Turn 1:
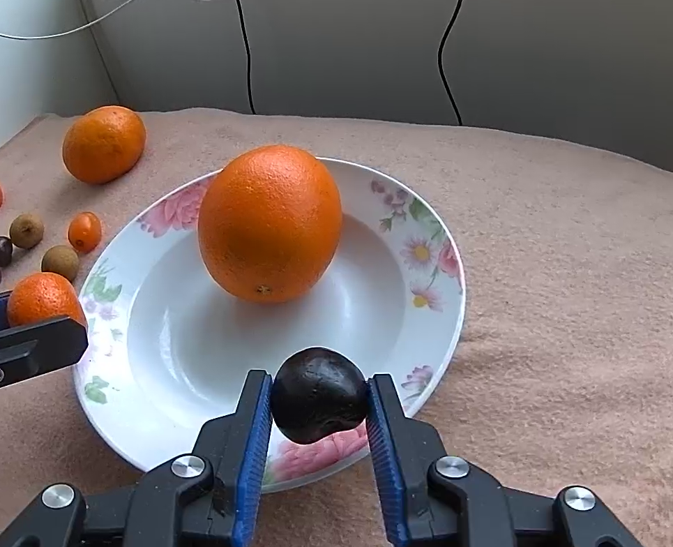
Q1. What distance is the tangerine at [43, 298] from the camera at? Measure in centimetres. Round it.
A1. 13

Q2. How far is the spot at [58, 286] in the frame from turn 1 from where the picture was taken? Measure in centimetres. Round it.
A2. 14

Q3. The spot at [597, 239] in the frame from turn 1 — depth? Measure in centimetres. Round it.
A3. 21

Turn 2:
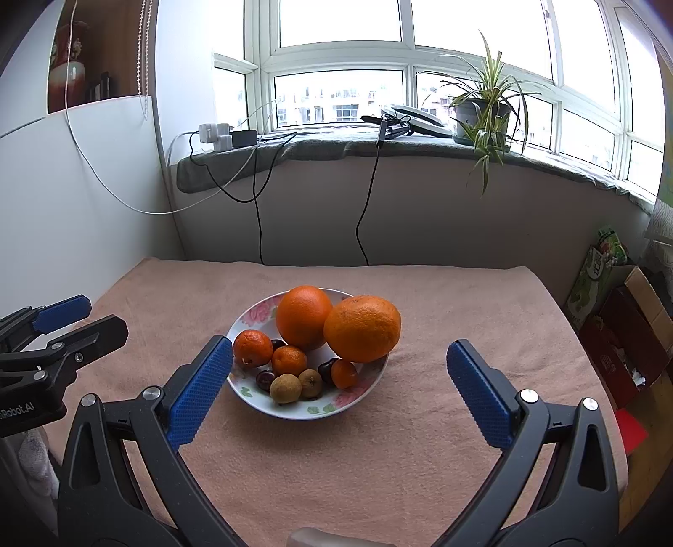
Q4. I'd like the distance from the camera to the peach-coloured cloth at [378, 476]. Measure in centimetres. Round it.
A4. 16

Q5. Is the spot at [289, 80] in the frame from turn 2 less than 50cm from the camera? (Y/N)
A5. N

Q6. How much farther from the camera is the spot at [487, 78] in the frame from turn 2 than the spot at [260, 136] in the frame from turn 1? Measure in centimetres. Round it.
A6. 10

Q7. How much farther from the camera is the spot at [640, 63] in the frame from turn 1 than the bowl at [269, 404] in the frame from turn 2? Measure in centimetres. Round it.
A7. 10

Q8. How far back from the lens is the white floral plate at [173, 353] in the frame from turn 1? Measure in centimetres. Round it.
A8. 19

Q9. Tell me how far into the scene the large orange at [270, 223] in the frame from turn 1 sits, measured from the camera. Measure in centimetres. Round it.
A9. 16

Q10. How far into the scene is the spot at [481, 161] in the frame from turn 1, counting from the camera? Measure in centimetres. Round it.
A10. 27

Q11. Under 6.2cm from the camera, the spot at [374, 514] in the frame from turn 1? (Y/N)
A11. N

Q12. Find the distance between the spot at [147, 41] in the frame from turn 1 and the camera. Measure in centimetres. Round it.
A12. 47

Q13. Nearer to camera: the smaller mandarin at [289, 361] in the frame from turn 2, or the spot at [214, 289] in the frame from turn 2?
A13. smaller mandarin at [289, 361] in the frame from turn 2

